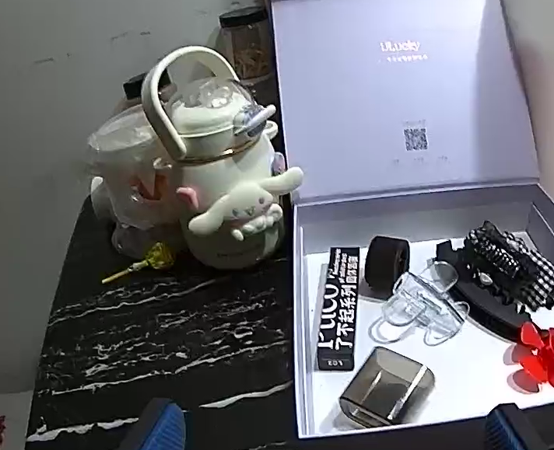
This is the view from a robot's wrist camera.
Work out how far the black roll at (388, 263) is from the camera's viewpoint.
Measured from the camera, the black roll at (388, 263) is 355 millimetres away.
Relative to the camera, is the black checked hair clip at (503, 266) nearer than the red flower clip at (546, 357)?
no
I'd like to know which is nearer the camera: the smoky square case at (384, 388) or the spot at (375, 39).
Out of the smoky square case at (384, 388) and the spot at (375, 39), closest to the camera is the smoky square case at (384, 388).
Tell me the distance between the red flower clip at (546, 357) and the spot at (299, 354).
From the red flower clip at (546, 357) to the spot at (299, 354) it is 172 millimetres.
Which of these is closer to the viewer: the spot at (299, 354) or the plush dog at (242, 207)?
Of the spot at (299, 354) and the plush dog at (242, 207), the one in front from the camera's view is the spot at (299, 354).
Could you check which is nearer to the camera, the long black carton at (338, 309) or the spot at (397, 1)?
Of the long black carton at (338, 309) and the spot at (397, 1), the lower depth value goes to the long black carton at (338, 309).
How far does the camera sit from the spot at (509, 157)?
Seen from the camera, the spot at (509, 157) lies at a depth of 384 millimetres.
